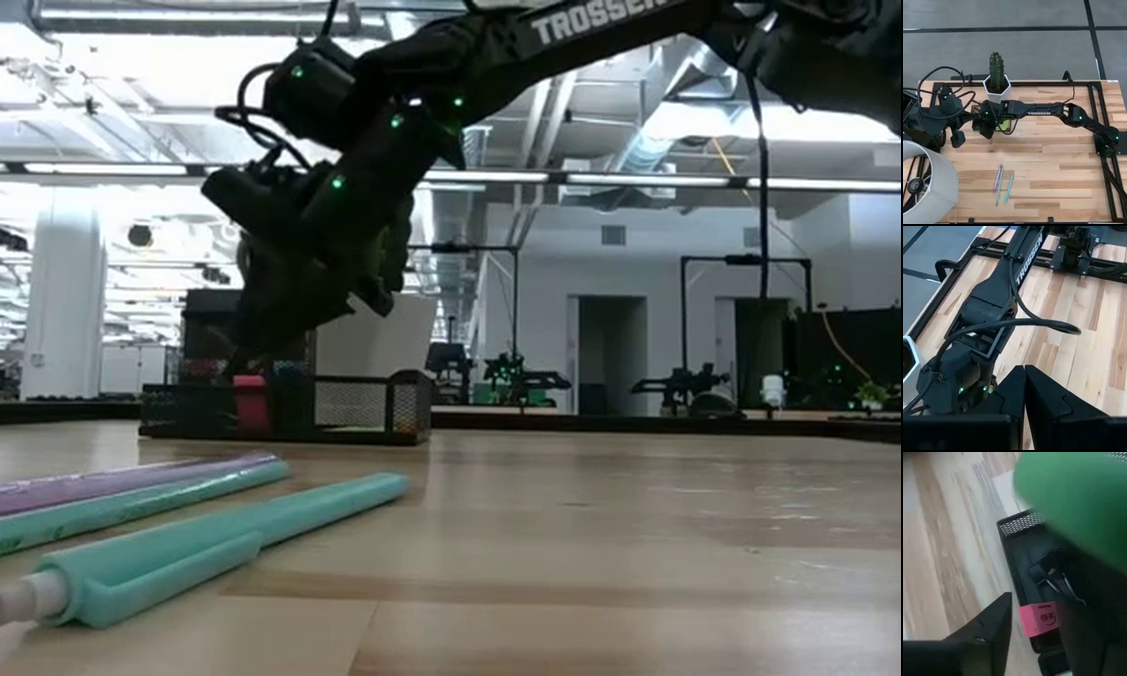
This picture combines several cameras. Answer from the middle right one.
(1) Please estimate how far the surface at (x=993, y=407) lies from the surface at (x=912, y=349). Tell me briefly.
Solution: Somewhere around 0.435m.
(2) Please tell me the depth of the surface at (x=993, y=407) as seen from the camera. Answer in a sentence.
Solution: The surface at (x=993, y=407) sits about 0.063m away.
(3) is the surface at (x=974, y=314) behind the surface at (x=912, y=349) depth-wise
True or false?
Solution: false
